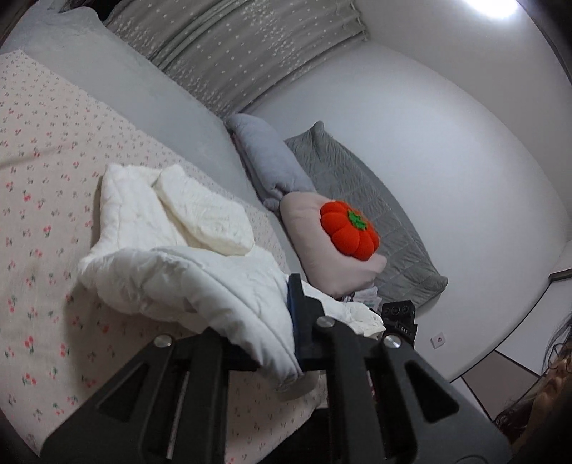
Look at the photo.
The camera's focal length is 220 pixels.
What's the extra depth of the point at (330, 58) beyond the point at (266, 181)? Reply in plain English.
Just about 103 centimetres.
What distance separates the point at (266, 181) from the point at (340, 78)? Reply in plain English.
Roughly 186 centimetres.
How far is the point at (343, 168) away from the point at (133, 119)? Reply in plain English.
Just about 146 centimetres.
Find the distance between the point at (327, 277) and the point at (330, 58). Reply in plain English.
266 centimetres
i need the depth for the point at (343, 168)
Reply in plain English.
Close to 159 centimetres.
How far is the point at (386, 272) from me, looking through this camera? Reply in plain English.
About 121 centimetres from the camera.
